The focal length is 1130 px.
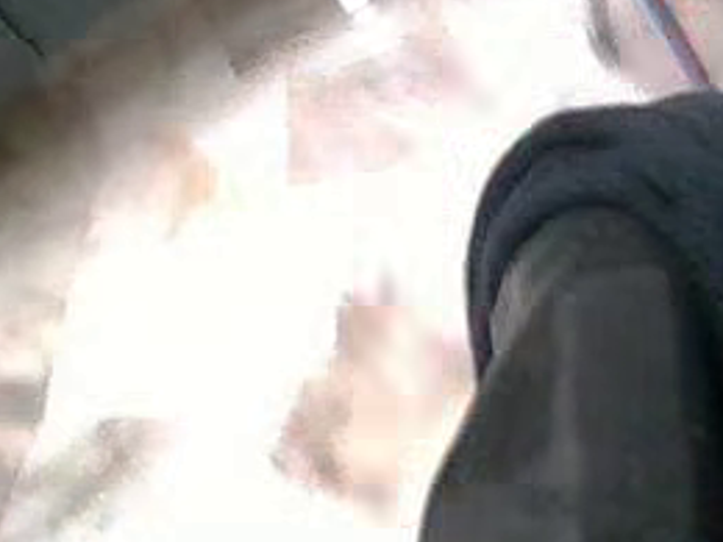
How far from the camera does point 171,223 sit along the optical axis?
130.6cm

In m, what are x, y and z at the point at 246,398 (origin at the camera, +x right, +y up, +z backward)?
(-0.104, -0.119, -1.088)

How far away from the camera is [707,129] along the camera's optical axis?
0.309ft

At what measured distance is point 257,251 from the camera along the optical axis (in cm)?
120.9

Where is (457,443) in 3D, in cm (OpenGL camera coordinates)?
(0.6, -1.1, -7.0)

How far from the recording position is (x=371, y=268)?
111.6cm

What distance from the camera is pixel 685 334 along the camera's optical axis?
69 millimetres

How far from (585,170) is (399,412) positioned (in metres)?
0.915

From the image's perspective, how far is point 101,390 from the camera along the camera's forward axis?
3.901 ft

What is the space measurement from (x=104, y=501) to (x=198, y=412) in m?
0.116

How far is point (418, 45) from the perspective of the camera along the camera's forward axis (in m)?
1.315

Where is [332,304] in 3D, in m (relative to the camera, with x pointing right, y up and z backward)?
(-0.026, -0.032, -1.111)

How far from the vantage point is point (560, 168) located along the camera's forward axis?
3.66 inches

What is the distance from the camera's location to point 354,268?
3.697ft
